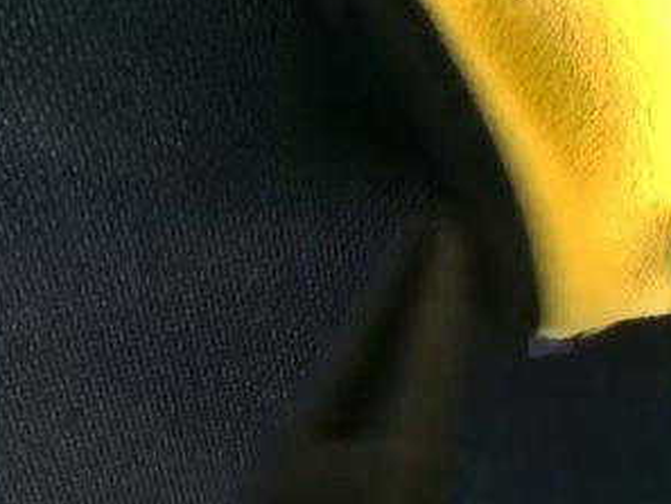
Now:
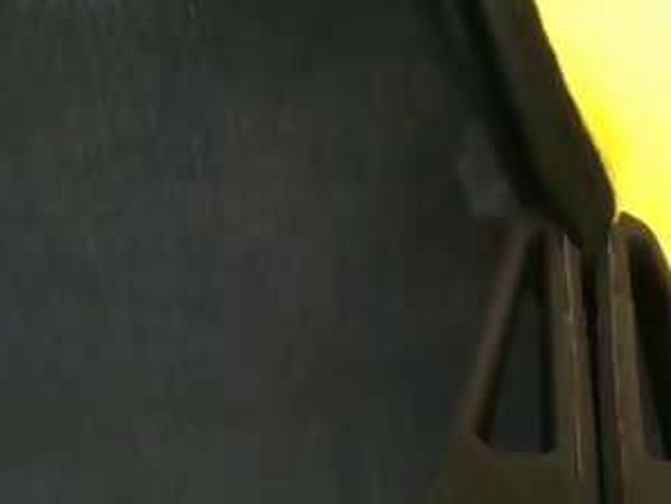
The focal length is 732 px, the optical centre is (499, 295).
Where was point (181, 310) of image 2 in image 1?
[178, 495]
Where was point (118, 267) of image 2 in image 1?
[97, 457]
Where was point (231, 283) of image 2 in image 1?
[239, 458]
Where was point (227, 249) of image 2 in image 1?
[232, 421]
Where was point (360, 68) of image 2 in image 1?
[395, 196]
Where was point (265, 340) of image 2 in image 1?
out of view
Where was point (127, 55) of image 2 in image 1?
[96, 205]
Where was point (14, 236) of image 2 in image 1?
out of view
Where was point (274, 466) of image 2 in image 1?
out of view
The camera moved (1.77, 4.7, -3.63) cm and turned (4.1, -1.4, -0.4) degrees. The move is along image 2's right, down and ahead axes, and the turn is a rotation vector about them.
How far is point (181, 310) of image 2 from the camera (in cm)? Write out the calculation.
In image 1: (178, 495)
Lens distortion: small
With the camera's turn undone = (178, 495) rotated by (-4.1, 1.4, 0.4) degrees = (191, 548)
Parallax in y = 548 - 310 = 238 px
Pixels from centre = 548 - 295 = 253 px
Depth = (focal length × move down - pixels from centre × move ahead) / parallax = (732 × 4.7 - 253 × (-3.63)) / 238 = (3440.4 - (-918.39)) / 238 = 4358.79 / 238 = 18.3 cm
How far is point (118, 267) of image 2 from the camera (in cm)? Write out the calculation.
In image 1: (97, 457)
Lens distortion: small
With the camera's turn undone = (97, 457) rotated by (-4.1, 1.4, 0.4) degrees = (112, 508)
Parallax in y = 508 - 267 = 241 px
Pixels from centre = 508 - 295 = 213 px
Depth = (focal length × move down - pixels from centre × move ahead) / parallax = (732 × 4.7 - 213 × (-3.63)) / 241 = (3440.4 - (-773.19)) / 241 = 4213.59 / 241 = 17.5 cm
